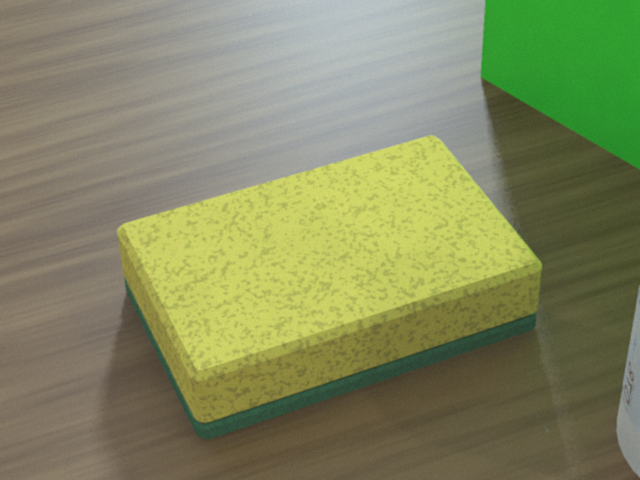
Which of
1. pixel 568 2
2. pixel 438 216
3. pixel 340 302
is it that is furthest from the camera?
pixel 568 2

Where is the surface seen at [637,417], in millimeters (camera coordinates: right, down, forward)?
(83, 46, 384)

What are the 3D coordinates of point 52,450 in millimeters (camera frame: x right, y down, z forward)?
(-74, 58, 405)

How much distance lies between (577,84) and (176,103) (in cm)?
14.1

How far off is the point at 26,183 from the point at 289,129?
0.092 m

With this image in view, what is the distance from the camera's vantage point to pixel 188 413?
16.08 inches

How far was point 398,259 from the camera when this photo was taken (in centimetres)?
42.1

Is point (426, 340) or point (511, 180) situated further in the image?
point (511, 180)

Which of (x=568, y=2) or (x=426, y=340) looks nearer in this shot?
(x=426, y=340)

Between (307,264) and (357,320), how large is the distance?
0.088ft

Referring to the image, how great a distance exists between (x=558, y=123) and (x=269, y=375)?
0.548 ft

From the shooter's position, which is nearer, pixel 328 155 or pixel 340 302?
pixel 340 302

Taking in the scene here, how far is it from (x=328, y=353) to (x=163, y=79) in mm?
170

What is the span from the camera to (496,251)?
42.3 cm

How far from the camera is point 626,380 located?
1.280ft

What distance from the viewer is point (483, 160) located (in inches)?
19.55

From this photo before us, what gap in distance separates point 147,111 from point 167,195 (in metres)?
0.048

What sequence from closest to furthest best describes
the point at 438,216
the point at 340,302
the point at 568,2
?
the point at 340,302
the point at 438,216
the point at 568,2

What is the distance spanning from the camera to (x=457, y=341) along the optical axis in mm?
425

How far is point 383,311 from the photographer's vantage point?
405 mm

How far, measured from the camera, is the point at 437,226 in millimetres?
431

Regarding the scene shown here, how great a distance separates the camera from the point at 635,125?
48.3cm

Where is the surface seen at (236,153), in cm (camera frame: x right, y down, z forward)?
(-2.9, -3.0, 50.2)
